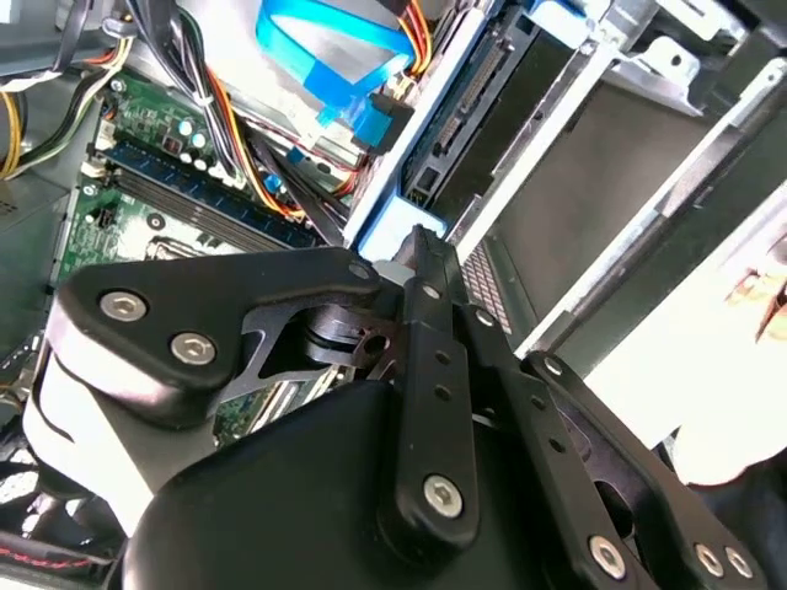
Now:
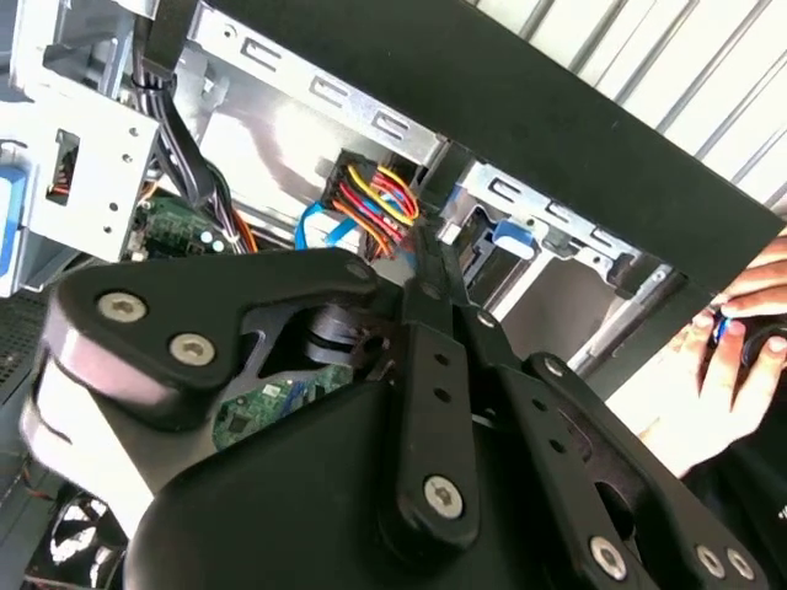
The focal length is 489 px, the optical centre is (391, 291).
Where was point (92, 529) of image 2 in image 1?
[33, 474]
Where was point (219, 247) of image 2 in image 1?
[199, 142]
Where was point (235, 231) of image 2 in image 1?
[208, 93]
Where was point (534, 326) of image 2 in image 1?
[574, 227]
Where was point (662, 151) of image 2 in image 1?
out of view
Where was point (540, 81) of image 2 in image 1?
out of view
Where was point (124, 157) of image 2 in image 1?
out of view
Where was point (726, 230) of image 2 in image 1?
out of view
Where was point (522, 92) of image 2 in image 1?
out of view
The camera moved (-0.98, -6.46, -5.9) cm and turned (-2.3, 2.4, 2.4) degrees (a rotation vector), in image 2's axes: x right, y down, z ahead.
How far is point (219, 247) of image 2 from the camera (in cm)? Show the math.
Match in image 1: (199, 142)
Lens distortion: small
Without the rotation = (199, 142) rotated by (2.3, -2.4, -2.4) degrees = (166, 126)
Shift in y = 126 - 247 = -121 px
Pixels from centre = 126 - 291 = -165 px
Depth = (focal length × move down - pixels from centre × move ahead) / shift = (489 × (-6.46) - (-165) × (-5.9)) / (-121) = (-3158.94 - 973.5) / (-121) = -4132.44 / (-121) = 34.2 cm
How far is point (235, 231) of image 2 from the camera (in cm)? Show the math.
Match in image 1: (208, 93)
Lens distortion: small
Without the rotation = (208, 93) rotated by (2.3, -2.4, -2.4) degrees = (172, 75)
Shift in y = 75 - 231 = -156 px
Pixels from centre = 75 - 291 = -216 px
Depth = (focal length × move down - pixels from centre × move ahead) / shift = (489 × (-6.46) - (-216) × (-5.9)) / (-156) = (-3158.94 - 1274.4) / (-156) = -4433.34 / (-156) = 28.4 cm
